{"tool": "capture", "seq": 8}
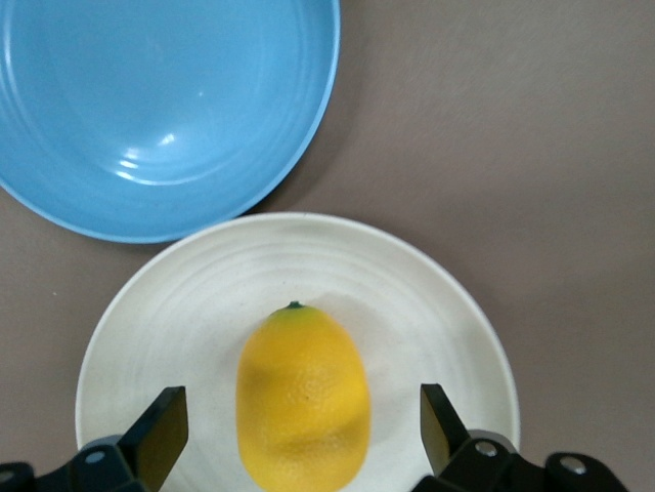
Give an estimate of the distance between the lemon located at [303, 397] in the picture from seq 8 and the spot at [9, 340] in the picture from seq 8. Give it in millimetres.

I'd say 193 mm.

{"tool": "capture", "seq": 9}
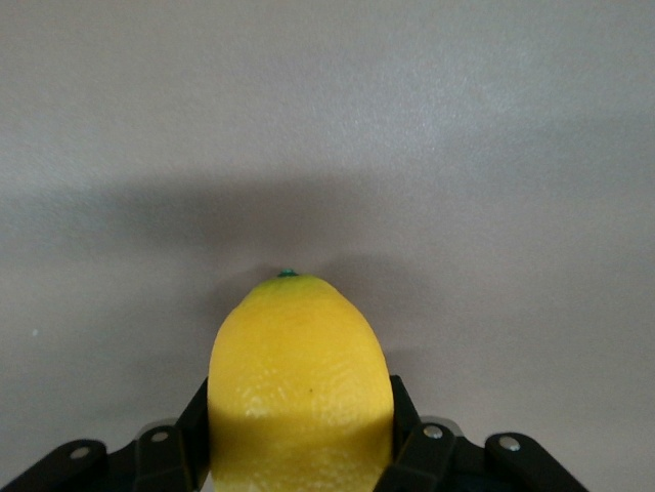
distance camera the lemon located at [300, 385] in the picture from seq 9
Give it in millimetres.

Somewhere near 118 mm.

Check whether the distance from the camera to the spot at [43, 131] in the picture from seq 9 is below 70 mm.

no

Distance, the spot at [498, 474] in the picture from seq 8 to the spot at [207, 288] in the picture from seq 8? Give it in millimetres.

It comes to 154 mm.

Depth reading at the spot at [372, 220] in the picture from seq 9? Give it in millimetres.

I'd estimate 172 mm.

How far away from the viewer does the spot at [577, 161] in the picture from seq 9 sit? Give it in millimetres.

Its depth is about 169 mm.

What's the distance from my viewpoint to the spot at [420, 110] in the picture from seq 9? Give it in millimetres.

Around 163 mm.

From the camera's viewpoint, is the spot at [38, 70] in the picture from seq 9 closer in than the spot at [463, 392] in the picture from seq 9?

yes

